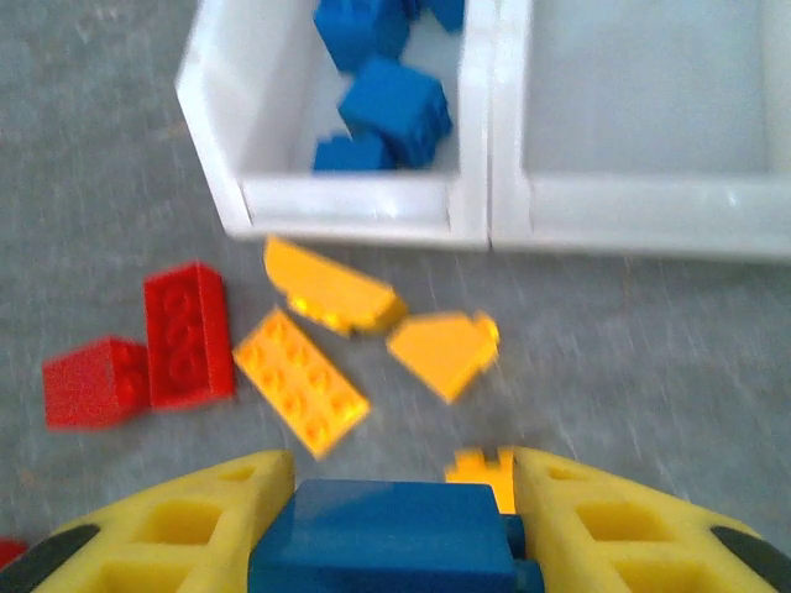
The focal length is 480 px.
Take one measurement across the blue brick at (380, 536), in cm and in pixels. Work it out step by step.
Physical span ~ 4.4 cm
Edge pixels: (263, 536), (523, 536)
Span in the image = 523 - 263 = 260 px
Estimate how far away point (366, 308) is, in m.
0.195
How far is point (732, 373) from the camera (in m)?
0.186
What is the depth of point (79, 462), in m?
0.243
